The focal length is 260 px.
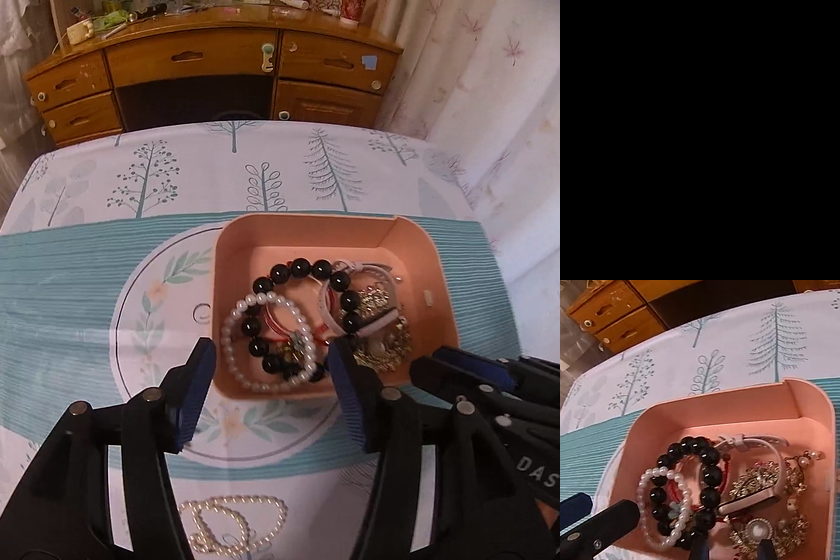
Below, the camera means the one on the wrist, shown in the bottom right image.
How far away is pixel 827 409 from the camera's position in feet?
0.491

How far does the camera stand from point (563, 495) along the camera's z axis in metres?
0.338

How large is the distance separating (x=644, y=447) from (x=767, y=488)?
0.131 m

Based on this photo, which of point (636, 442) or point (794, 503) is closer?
point (794, 503)

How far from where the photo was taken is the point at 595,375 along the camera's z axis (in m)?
0.478

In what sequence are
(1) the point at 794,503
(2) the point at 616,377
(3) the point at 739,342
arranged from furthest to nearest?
(2) the point at 616,377, (3) the point at 739,342, (1) the point at 794,503

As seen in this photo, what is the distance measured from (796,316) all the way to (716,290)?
0.593 meters

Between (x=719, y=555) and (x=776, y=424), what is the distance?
0.117 m

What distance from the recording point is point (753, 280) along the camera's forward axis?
71.0 centimetres

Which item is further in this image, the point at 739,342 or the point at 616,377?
the point at 616,377

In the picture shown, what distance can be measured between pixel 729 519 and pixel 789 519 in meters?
0.046

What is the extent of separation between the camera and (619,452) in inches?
12.09

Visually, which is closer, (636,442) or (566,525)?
(566,525)

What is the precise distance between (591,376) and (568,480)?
0.228 meters

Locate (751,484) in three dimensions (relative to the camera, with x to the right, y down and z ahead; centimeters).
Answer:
(3.6, 4.5, 17.3)

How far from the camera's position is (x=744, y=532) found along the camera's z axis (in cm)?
16.8

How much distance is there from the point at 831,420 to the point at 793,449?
0.152 feet

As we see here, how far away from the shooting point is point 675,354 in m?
0.352

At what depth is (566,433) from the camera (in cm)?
43.0

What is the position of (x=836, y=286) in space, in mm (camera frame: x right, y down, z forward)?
(377, -435, 618)

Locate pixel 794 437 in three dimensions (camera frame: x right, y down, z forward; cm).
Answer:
(7.5, 1.2, 19.4)

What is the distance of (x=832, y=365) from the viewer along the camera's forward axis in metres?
0.214

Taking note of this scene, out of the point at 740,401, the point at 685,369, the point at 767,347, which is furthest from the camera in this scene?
the point at 685,369
